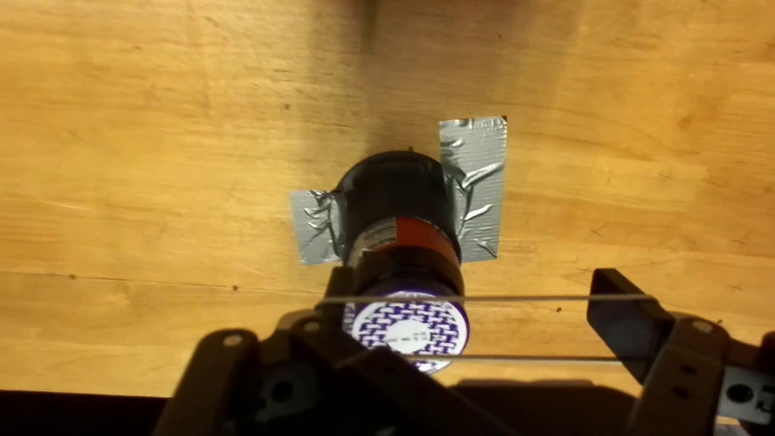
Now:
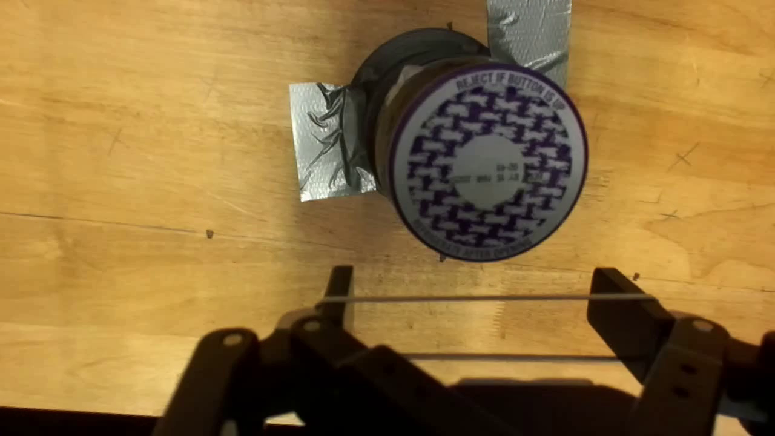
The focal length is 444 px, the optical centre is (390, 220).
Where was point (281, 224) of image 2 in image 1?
[288, 280]
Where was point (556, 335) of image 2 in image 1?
[499, 348]
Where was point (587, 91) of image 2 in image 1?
[520, 189]
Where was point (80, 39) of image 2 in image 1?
[130, 165]
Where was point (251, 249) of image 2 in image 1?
[267, 296]
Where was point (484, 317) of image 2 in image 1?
hidden
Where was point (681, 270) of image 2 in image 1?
hidden
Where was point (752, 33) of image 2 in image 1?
[653, 146]
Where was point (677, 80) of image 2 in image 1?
[591, 180]
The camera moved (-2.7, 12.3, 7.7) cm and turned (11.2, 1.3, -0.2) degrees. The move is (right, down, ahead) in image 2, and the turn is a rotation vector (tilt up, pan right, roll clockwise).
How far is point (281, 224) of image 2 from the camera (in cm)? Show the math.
In image 1: (288, 280)
Lens distortion: small
Corrected for the turn = (288, 280) rotated by (-11.2, -1.3, 0.2) degrees = (272, 372)
Parallax in y = 372 - 224 = 148 px
Pixels from centre = 372 - 220 = 152 px
Depth = (focal length * move down - pixels from centre * move ahead) / parallax = (444 * 12.3 - 152 * 7.7) / 148 = (5461.2 - 1170.4) / 148 = 4290.8 / 148 = 29.0 cm
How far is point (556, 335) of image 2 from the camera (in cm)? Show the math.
In image 1: (499, 348)
Lens distortion: small
Corrected for the turn = (499, 348) rotated by (-11.2, -1.3, 0.2) degrees = (496, 448)
Parallax in y = 448 - 335 = 113 px
Pixels from centre = 448 - 220 = 228 px
Depth = (focal length * move down - pixels from centre * move ahead) / parallax = (444 * 12.3 - 228 * 7.7) / 113 = (5461.2 - 1755.6) / 113 = 3705.6 / 113 = 32.8 cm
